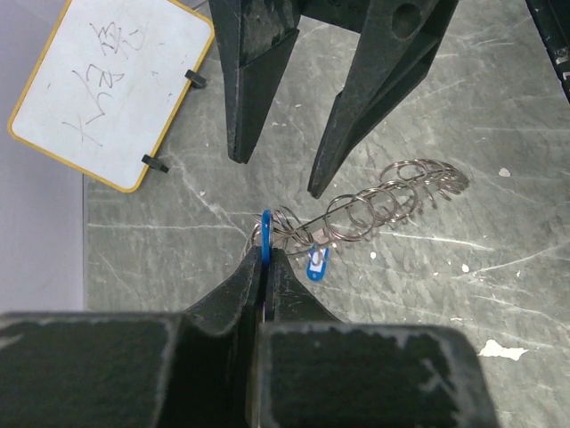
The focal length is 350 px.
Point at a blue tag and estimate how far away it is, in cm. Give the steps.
Pixel: (319, 256)
Edge pixels: (314, 280), (319, 249)
Span in the image = √((319 - 314)² + (280 - 249)²) = 31 px
Actual span ≈ 3.7 cm
Depth = focal length × actual span / span in the image = 350 × 3.7 / 31 = 41.8 cm
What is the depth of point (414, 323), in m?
0.367
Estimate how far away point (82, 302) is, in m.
0.594
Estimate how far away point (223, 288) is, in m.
0.099
